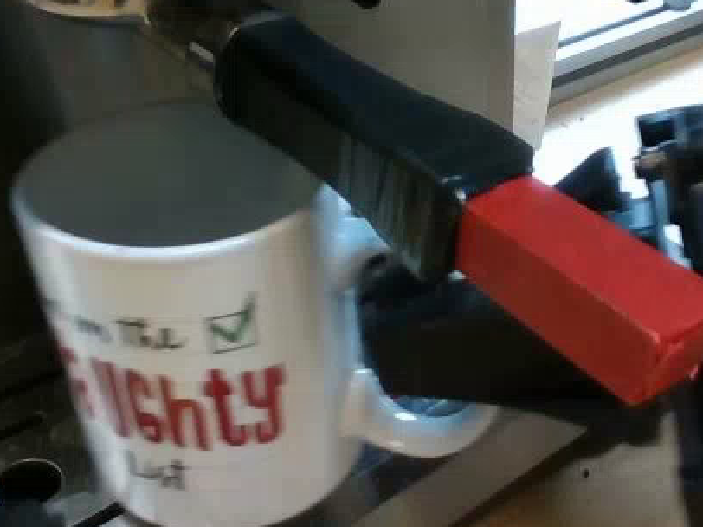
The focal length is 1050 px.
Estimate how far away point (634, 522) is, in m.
0.390
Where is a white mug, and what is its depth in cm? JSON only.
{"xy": [182, 364], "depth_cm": 25.3}
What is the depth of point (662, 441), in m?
0.424
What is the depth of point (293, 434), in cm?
28.1
